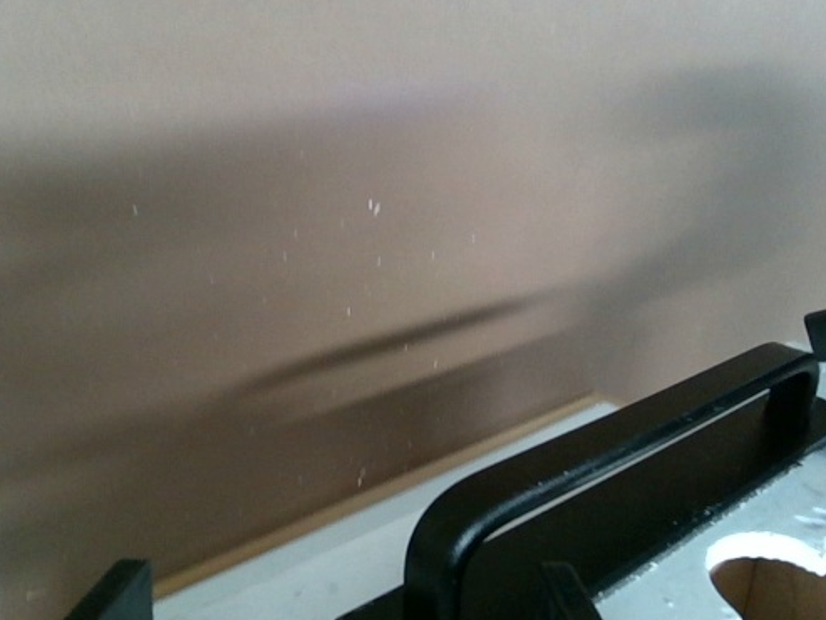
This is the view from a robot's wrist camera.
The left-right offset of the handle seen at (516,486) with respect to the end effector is 0.042 meters to the right.
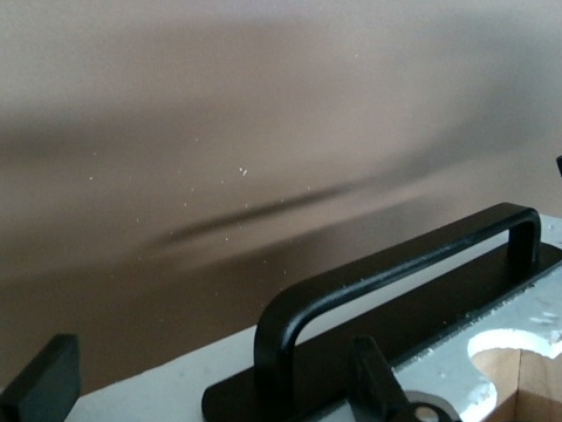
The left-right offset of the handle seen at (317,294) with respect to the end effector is 0.036 meters to the right.
